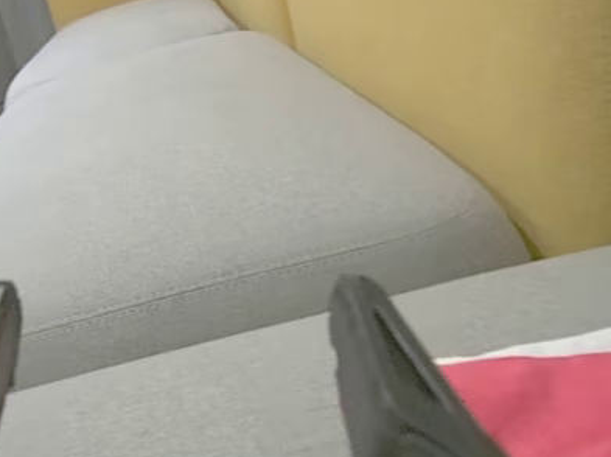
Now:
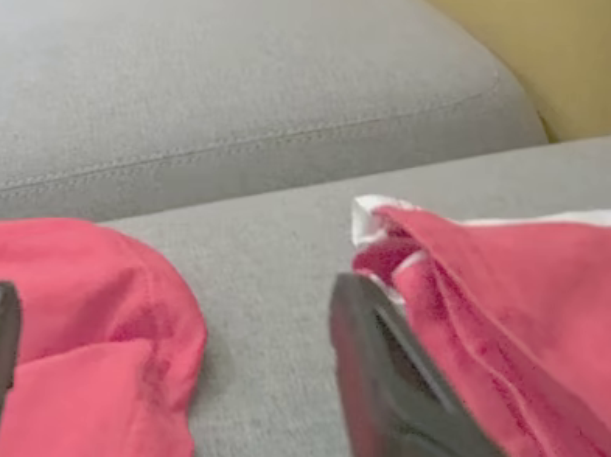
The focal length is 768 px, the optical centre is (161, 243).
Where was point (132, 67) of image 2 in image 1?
[143, 210]
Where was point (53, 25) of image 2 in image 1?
[68, 173]
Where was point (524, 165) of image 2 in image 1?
[495, 288]
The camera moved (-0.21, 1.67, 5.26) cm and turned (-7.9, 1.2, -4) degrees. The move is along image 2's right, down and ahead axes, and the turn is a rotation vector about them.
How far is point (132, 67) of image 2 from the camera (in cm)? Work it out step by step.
Match in image 1: (143, 210)
Lens distortion: small
Corrected for the turn = (143, 210) rotated by (7.9, -1.2, 4) degrees = (133, 101)
Disparity in y = 101 − 67 = 34 px
Pixels from centre = 101 − 243 = -142 px
Depth = (focal length × move down − pixels from centre × move ahead) ÷ disparity = (768 × 1.67 − (-142) × 5.26) ÷ 34 = (1282.56 − (-746.92)) ÷ 34 = 2029.48 ÷ 34 = 59.7 cm
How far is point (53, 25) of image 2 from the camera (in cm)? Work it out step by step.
Match in image 1: (68, 173)
Lens distortion: small
Corrected for the turn = (68, 173) rotated by (7.9, -1.2, 4) degrees = (58, 57)
Disparity in y = 57 − 25 = 32 px
Pixels from centre = 57 − 243 = -186 px
Depth = (focal length × move down − pixels from centre × move ahead) ÷ disparity = (768 × 1.67 − (-186) × 5.26) ÷ 32 = (1282.56 − (-978.36)) ÷ 32 = 2260.92 ÷ 32 = 70.7 cm
